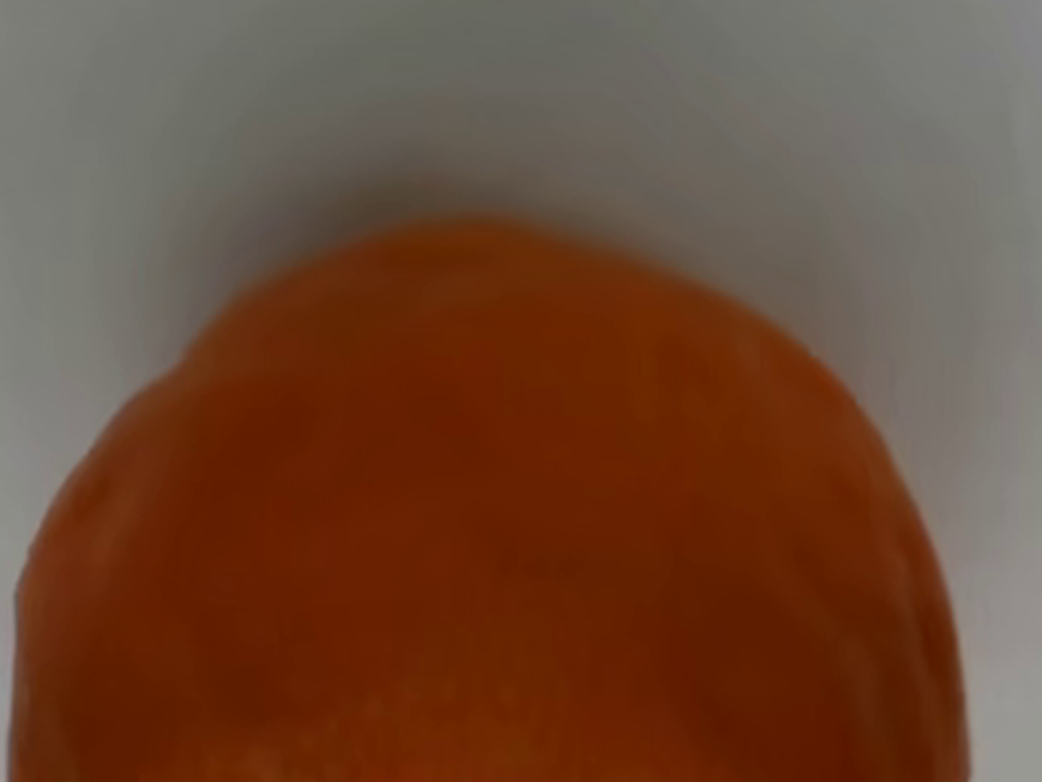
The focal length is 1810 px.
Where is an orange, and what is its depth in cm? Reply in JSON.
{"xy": [486, 609], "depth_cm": 12.5}
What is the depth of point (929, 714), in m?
0.136
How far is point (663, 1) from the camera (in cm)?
15.8
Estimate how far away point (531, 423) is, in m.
0.132
